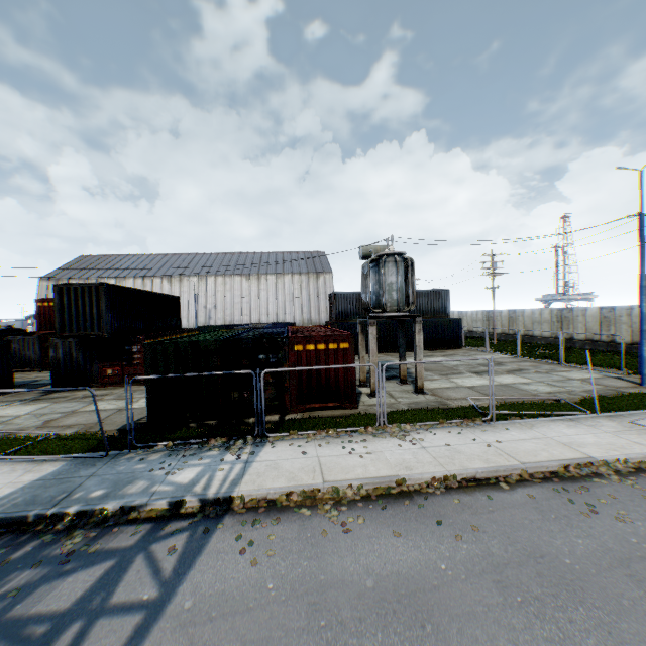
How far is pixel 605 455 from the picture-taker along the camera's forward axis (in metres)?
8.05

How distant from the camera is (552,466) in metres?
7.73

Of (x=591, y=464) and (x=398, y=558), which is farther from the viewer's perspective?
(x=591, y=464)

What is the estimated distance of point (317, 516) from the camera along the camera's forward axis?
6.39 m

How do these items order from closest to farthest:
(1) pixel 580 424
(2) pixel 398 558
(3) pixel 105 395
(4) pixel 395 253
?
(2) pixel 398 558 < (1) pixel 580 424 < (4) pixel 395 253 < (3) pixel 105 395

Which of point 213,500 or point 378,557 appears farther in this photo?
point 213,500

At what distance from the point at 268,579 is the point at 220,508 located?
2317mm

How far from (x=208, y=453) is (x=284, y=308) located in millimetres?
46537

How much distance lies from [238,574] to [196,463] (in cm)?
403

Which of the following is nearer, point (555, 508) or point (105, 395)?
point (555, 508)

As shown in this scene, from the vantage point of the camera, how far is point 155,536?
598cm

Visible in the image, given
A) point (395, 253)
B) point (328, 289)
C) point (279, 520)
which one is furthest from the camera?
point (328, 289)

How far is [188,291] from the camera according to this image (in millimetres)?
54000

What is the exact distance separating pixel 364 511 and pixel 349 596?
1997 millimetres

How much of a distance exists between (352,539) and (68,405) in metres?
15.7

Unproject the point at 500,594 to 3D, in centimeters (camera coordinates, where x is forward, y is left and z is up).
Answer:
(449, -246, -377)

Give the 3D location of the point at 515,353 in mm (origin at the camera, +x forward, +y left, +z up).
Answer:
(26891, -16008, -2563)

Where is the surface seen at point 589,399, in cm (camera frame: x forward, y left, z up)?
(1295, -1070, -305)

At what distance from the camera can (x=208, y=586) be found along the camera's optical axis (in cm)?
480

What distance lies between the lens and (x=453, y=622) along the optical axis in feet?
13.5

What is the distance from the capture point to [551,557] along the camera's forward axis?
5.11m

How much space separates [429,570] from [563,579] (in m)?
1.88

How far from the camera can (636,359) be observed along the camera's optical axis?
66.6 ft
